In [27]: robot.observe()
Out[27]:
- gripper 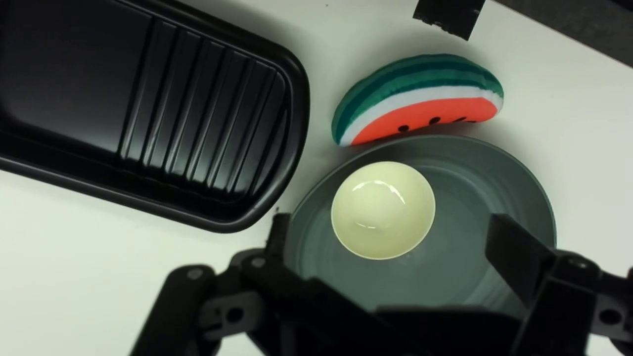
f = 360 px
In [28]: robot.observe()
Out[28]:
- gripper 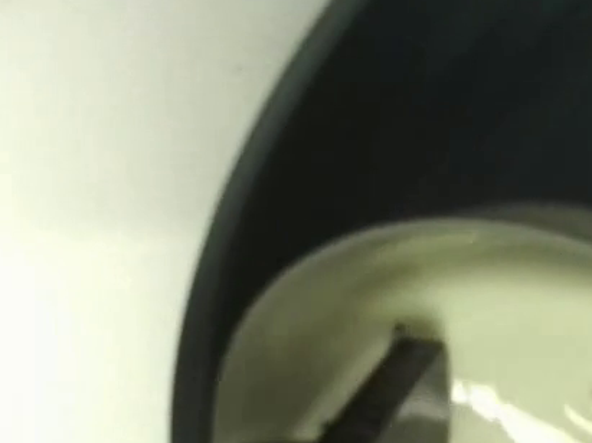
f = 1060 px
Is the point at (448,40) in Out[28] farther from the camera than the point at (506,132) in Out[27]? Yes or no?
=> No
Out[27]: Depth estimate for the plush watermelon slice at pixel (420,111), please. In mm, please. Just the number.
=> 256
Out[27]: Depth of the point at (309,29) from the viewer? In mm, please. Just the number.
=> 275
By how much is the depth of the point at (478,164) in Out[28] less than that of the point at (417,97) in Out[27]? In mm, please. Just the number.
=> 113
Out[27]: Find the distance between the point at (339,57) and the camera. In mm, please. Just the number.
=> 283
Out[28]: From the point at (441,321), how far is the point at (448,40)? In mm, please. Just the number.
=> 38
